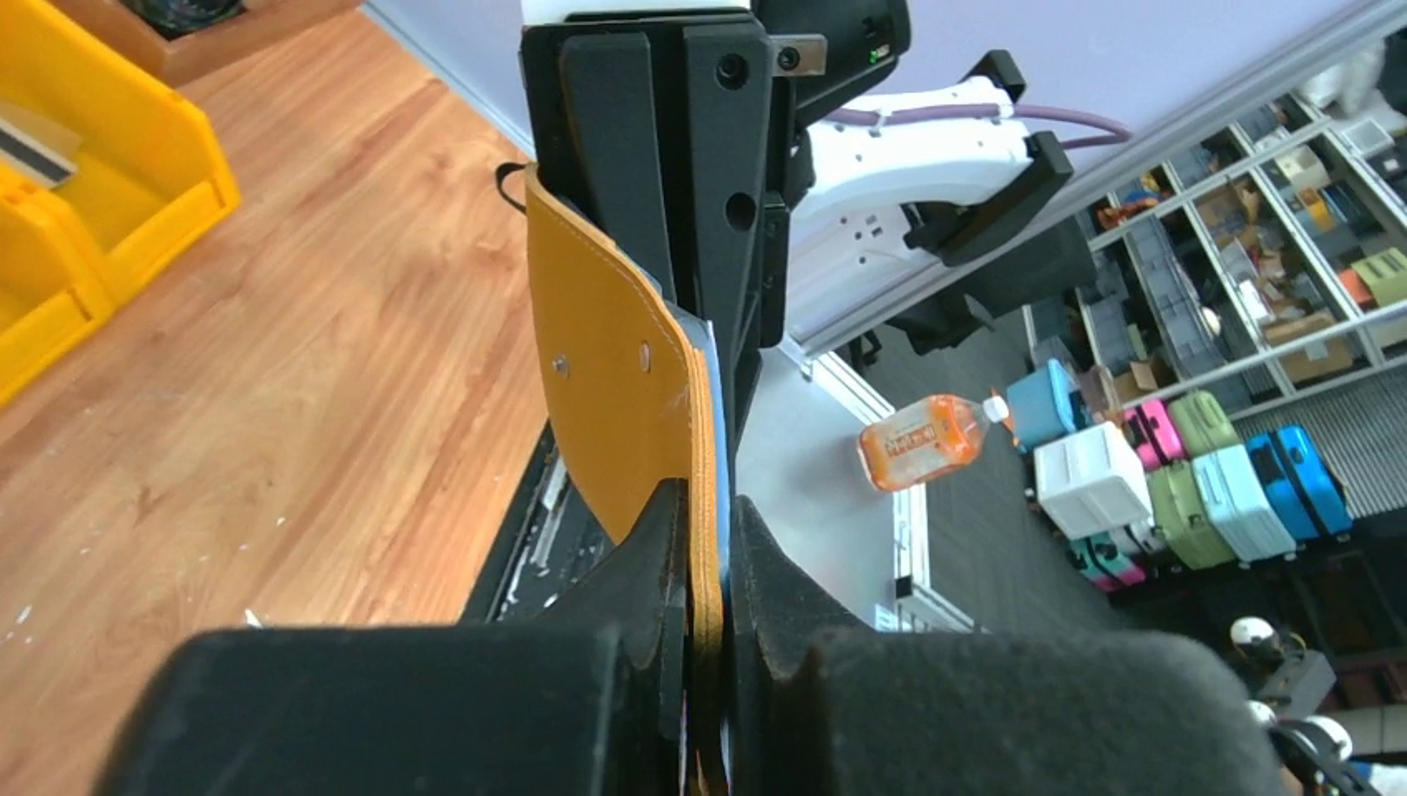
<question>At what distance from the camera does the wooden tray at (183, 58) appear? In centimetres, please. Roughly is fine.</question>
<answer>Estimated at 51 cm.</answer>
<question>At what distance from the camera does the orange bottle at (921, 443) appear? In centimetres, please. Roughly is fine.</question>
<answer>Estimated at 95 cm.</answer>
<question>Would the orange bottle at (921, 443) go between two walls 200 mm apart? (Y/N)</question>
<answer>Y</answer>
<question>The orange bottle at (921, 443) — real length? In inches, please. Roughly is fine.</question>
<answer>That's around 8 in.</answer>
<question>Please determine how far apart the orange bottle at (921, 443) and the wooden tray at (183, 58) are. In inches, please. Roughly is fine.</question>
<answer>Somewhere around 33 in.</answer>
